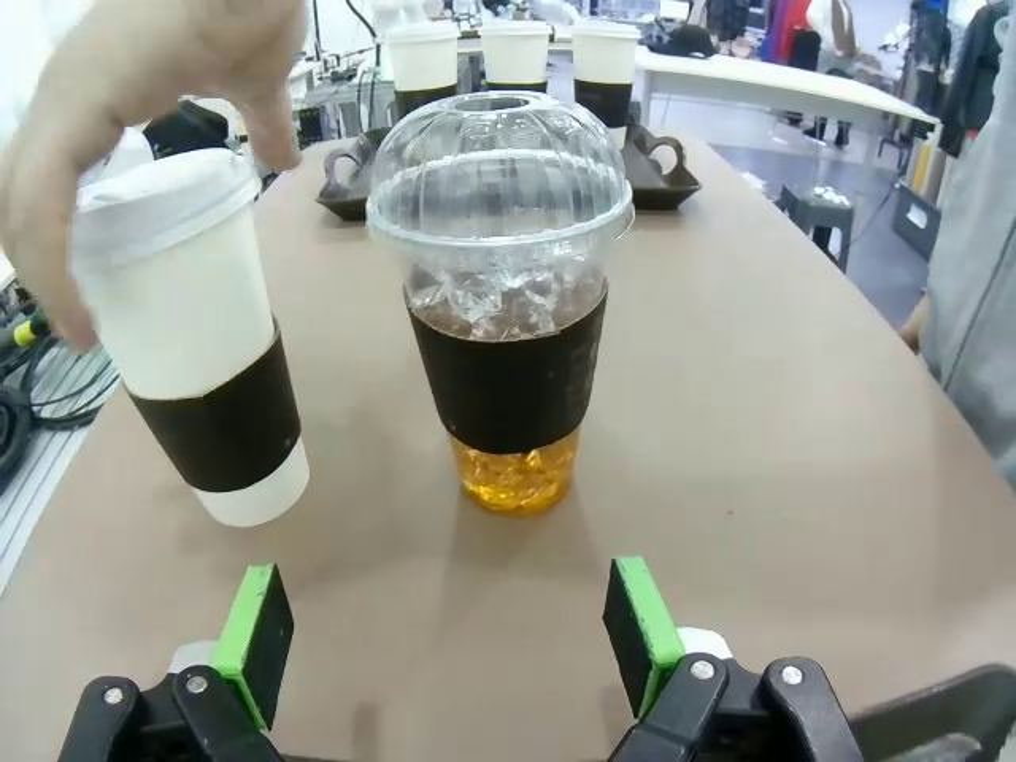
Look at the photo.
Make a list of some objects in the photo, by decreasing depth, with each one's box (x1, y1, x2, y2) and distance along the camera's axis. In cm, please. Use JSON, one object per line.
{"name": "gray stool", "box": [776, 186, 854, 273], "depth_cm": 189.9}
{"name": "black cap", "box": [656, 24, 716, 59], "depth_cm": 166.7}
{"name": "white table", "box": [637, 46, 938, 129], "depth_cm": 155.0}
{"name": "dark serving tray", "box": [316, 127, 391, 222], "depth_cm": 57.9}
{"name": "dark serving tray", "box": [622, 124, 702, 211], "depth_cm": 51.7}
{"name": "clear plastic cup", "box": [367, 92, 633, 513], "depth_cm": 15.8}

